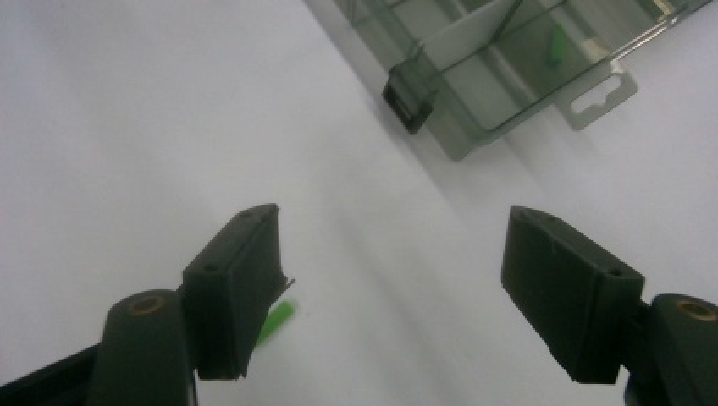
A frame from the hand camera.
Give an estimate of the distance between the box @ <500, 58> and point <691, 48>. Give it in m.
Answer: The actual distance between the box @ <500, 58> and point <691, 48> is close to 0.121 meters.
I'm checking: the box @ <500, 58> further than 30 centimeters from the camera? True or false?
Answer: False
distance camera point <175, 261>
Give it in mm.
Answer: The camera is separated from point <175, 261> by 167 millimeters.
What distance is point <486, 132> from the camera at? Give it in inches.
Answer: The range from the camera to point <486, 132> is 5.8 inches.
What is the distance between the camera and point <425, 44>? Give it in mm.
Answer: The distance from the camera to point <425, 44> is 158 millimeters.
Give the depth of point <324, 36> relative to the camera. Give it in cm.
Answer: The camera sees point <324, 36> at a depth of 19.9 centimeters.
